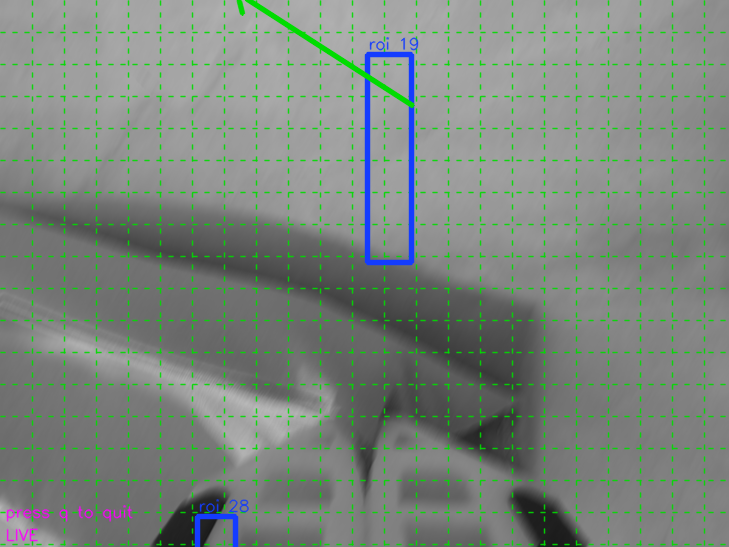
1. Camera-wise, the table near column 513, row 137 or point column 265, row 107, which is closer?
The table near column 513, row 137.
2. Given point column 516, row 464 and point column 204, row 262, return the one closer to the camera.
Point column 516, row 464.
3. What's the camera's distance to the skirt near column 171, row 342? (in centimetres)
13.2 centimeters.
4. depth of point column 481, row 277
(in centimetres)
15.0 centimeters.
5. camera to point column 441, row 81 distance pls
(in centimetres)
15.3 centimeters.
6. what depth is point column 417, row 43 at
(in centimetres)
15.7 centimeters.
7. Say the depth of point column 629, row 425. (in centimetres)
13.1 centimeters.
